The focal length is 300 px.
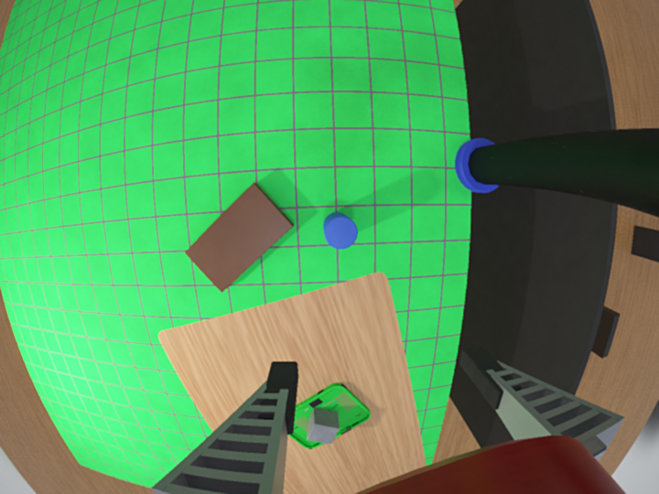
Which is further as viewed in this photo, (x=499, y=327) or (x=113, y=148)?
(x=499, y=327)

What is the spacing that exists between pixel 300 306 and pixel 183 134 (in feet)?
1.105

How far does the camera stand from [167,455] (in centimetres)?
54.3

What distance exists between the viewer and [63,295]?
1.483ft

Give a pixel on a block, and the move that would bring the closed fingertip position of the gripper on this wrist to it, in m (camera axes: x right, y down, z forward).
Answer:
[322, 425], offset (-0.033, 0.274, 0.364)

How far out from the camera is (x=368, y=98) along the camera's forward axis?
41.8cm

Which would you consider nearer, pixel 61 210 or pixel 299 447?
pixel 61 210

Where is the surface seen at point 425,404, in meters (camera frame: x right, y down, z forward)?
(0.195, 0.323, 0.534)

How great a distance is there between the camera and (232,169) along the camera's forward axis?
1.408 ft

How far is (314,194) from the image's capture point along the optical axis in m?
0.443

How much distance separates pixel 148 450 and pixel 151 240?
1.833ft

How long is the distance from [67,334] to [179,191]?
44.9 centimetres

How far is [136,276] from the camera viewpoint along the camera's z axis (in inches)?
17.84

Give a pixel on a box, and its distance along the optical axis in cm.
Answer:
(239,237), 42.7 cm

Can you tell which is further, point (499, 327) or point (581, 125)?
point (499, 327)

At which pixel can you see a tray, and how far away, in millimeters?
(329,402), 515 millimeters

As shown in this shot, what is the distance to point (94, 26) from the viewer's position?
349mm

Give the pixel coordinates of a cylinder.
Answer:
(340,230)

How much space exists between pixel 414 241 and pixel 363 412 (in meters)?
0.345

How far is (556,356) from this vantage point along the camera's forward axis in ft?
1.625

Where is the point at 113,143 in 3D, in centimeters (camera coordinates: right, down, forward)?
(-37.5, -18.0, 40.5)
